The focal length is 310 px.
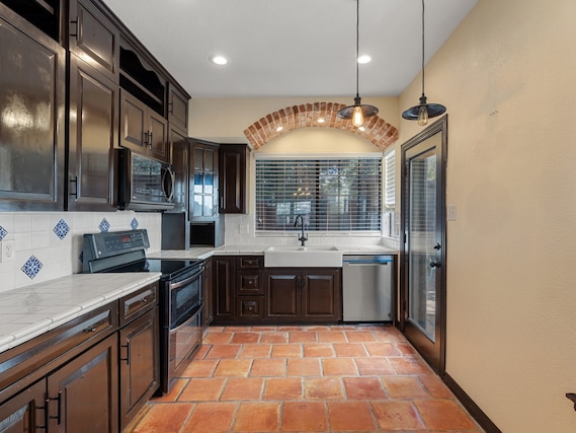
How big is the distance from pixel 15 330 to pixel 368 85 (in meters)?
3.29

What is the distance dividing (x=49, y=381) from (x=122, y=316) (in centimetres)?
53

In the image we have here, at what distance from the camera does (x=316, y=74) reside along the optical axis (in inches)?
116

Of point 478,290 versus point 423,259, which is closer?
point 478,290

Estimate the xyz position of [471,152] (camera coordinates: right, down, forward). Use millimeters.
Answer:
(1242, -432, 2021)

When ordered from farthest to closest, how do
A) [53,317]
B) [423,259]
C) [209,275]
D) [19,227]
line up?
[209,275] → [423,259] → [19,227] → [53,317]

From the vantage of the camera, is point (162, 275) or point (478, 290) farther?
point (162, 275)

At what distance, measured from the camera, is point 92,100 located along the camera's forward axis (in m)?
1.98

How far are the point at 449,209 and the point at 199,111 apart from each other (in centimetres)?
290

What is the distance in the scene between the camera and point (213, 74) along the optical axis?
3.02 metres

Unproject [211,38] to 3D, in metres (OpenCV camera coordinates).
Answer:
(-0.59, -1.37, 2.39)

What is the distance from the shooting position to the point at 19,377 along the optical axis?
3.85 ft

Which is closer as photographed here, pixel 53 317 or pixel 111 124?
pixel 53 317

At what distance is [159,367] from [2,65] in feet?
6.47

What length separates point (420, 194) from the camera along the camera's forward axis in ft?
9.56

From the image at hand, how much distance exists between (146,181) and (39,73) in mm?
1037

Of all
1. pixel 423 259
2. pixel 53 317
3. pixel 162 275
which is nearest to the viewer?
pixel 53 317

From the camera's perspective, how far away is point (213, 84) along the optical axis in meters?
3.26

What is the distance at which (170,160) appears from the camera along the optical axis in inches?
125

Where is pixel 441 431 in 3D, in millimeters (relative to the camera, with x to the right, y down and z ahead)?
(951, 1323, 1850)

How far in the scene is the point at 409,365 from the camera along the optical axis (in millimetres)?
2649

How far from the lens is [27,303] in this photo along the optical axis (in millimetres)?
1531

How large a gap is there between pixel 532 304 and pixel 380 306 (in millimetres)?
2143
